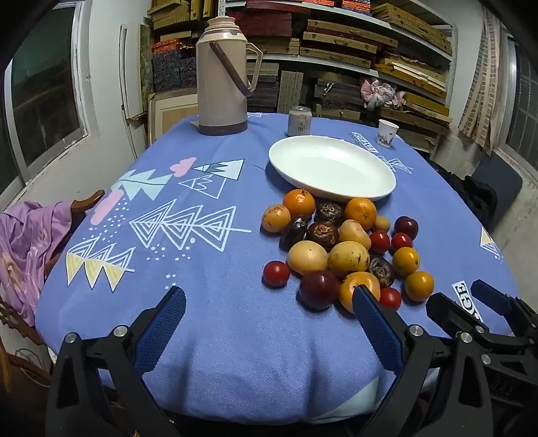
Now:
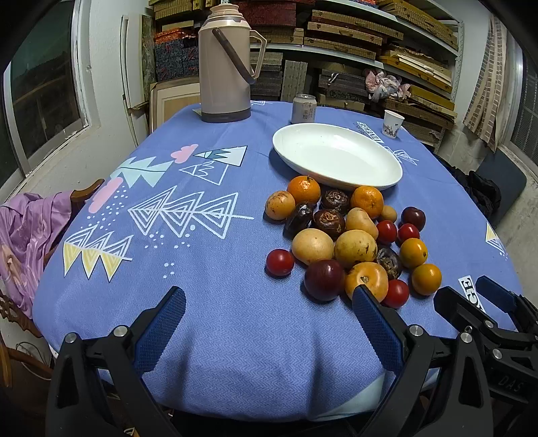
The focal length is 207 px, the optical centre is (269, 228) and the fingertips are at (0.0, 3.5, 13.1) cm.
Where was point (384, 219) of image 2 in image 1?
[377, 229]
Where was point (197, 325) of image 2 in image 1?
[198, 333]
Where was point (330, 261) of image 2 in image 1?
[324, 271]
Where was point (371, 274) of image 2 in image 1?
[363, 283]
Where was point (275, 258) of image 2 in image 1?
[271, 269]
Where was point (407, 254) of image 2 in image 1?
[400, 262]
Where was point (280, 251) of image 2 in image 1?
[276, 263]
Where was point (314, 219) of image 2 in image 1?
[309, 231]
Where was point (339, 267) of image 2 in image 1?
[332, 276]
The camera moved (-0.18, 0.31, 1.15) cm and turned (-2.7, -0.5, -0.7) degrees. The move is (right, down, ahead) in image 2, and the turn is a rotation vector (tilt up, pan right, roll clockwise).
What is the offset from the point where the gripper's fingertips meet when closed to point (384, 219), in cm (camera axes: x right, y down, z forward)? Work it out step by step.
Match in image 1: (377, 229)
Lens distortion: too large to triangulate
Estimated depth ~ 26.0 cm
Right of the camera ~ 16.1 cm
Down from the camera ~ -1.3 cm
Offset = (right, down, depth) - fingertips = (16.1, -1.3, 26.0) - (0.0, 3.5, 13.1) = (16.1, -4.8, 12.9) cm
Is that point where the fingertips would close? no
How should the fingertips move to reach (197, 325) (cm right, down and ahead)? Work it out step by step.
Match in image 1: (198, 333)
Lens distortion: too large to triangulate
Estimated depth ~ 16.2 cm
Right of the camera ~ -6.4 cm
Down from the camera ~ 8.6 cm
Offset = (right, down, depth) - fingertips = (-6.4, 8.6, 16.2) - (0.0, 3.5, 13.1) = (-6.4, 5.1, 3.1) cm
Is that point where the fingertips would close? no
